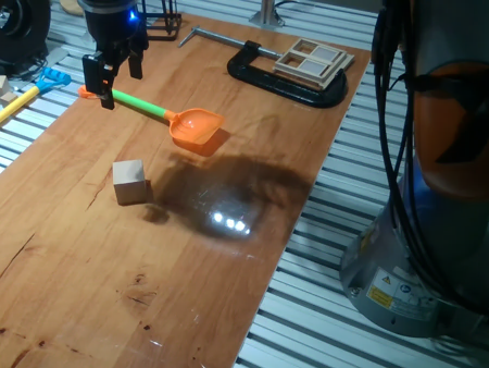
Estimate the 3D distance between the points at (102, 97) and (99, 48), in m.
0.077
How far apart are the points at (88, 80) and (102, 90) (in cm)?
2.6
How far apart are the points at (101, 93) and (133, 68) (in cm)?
12.1
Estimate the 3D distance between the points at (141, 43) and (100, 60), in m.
0.134
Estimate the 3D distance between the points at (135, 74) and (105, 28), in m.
0.152
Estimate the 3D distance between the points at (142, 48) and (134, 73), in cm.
4.7
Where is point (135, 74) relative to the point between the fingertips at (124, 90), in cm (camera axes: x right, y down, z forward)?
1.6, -3.3, 2.3
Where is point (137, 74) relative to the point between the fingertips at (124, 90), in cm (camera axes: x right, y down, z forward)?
2.0, -3.2, 2.0
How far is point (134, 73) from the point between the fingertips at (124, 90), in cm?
4.3
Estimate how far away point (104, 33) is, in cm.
71.5
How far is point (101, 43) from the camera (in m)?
0.729
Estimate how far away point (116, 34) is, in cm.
71.7
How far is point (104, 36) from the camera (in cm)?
71.9
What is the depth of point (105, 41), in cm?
72.5
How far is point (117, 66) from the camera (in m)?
0.760
